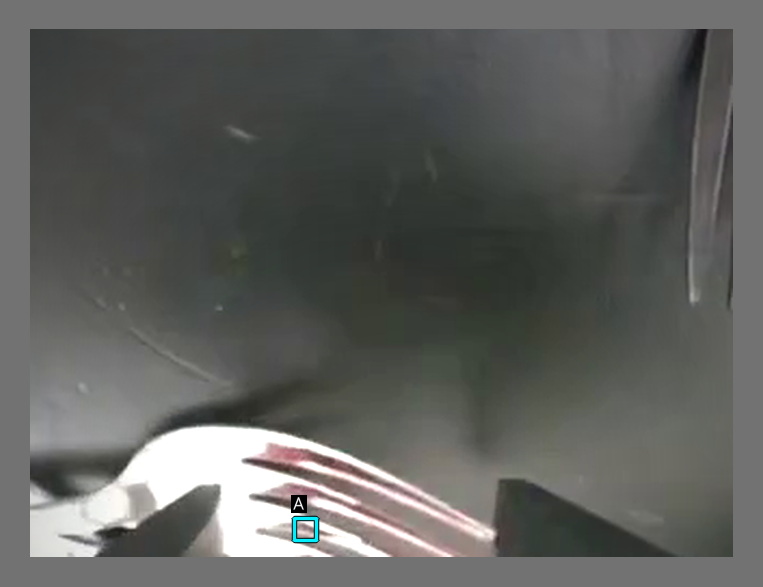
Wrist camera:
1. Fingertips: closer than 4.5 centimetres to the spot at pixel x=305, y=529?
yes
